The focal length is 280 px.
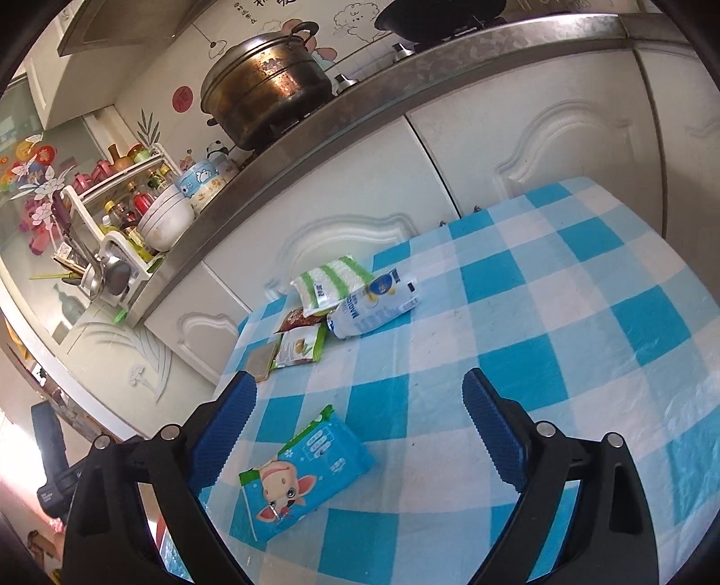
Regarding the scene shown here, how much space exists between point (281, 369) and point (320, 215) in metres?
0.21

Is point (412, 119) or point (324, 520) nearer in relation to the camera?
point (324, 520)

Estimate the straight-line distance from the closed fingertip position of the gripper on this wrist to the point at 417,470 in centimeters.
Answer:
8.6

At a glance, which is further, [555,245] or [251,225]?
[251,225]

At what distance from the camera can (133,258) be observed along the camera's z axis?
1.478ft

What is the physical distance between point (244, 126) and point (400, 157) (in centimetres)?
34.4

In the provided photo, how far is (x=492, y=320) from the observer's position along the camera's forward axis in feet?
0.67

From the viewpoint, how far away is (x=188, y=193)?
0.52 meters

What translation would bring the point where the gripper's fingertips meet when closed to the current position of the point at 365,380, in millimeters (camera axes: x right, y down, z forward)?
(2, 36, 106)

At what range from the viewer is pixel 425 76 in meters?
0.22

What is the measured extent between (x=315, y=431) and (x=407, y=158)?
31.3 centimetres

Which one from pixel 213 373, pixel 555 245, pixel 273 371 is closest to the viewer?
pixel 555 245

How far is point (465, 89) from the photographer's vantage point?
238mm

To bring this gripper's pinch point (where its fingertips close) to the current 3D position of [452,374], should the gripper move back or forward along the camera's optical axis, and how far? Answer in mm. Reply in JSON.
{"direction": "forward", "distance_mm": 64}

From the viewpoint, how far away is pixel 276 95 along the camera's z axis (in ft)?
1.28

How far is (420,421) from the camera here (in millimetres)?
179

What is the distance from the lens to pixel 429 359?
0.706 feet

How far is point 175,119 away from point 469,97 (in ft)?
3.36

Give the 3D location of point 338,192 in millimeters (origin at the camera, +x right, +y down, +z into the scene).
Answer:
(-32, -139, 348)

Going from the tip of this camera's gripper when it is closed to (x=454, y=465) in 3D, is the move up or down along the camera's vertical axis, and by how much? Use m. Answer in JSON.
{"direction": "down", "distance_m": 0.067}

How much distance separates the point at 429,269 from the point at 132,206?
0.76 m

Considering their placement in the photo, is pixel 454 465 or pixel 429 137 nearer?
pixel 454 465

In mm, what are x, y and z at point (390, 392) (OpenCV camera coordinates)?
(23, 75, 212)

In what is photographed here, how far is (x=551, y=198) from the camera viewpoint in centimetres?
26.0

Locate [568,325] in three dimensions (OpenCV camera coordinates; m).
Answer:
(0.149, 0.020, 0.159)

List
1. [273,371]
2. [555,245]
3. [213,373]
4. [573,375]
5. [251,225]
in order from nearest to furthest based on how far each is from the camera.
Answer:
[573,375] → [555,245] → [273,371] → [251,225] → [213,373]

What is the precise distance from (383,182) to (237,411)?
317 millimetres
